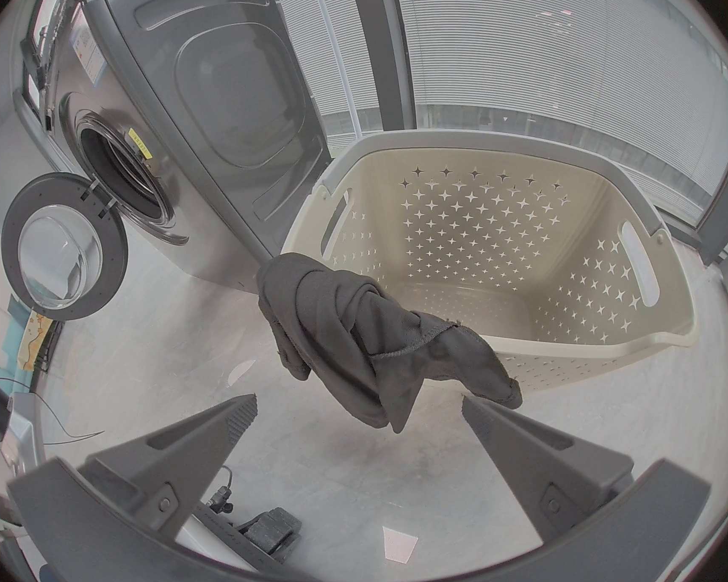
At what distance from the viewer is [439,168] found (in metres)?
0.277

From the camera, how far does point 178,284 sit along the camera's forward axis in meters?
0.755

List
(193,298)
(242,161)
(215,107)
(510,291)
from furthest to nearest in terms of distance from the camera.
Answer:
(193,298) > (510,291) > (242,161) > (215,107)

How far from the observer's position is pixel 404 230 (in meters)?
0.396

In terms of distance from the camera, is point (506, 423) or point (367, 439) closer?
point (506, 423)

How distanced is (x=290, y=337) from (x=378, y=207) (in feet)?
0.864

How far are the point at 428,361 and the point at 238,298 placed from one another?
2.169 feet

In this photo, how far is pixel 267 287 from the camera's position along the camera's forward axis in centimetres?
14.9

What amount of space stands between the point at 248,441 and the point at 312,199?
21.09 inches

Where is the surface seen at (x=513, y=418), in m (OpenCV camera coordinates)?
(0.060, 0.051, 0.070)

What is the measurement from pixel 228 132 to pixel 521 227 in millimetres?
496

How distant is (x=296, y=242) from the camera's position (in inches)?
7.26

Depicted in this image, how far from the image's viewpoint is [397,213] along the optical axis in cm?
36.4

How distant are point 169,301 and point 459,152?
3.507 feet

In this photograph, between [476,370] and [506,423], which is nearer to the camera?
[506,423]

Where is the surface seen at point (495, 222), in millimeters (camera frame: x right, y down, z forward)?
(216, -112, 320)

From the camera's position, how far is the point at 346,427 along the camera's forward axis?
403mm

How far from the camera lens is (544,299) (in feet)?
1.192

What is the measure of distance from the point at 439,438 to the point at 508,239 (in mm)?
384

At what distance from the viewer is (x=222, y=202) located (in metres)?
0.295

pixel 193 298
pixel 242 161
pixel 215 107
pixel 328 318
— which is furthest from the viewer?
pixel 193 298

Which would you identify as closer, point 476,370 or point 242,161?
point 476,370

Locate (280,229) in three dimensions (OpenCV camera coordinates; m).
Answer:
(-0.174, -0.131, 0.435)
